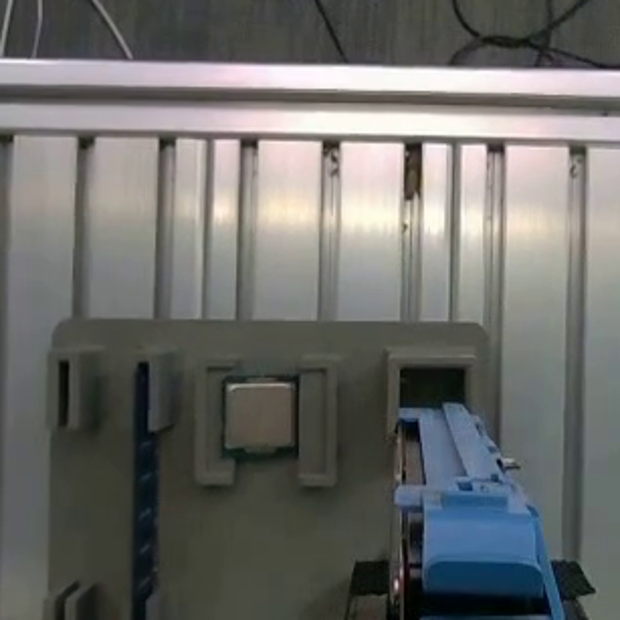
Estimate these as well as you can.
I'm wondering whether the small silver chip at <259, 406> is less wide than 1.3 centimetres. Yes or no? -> no
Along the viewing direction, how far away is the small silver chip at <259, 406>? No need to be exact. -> It's about 37 centimetres away.
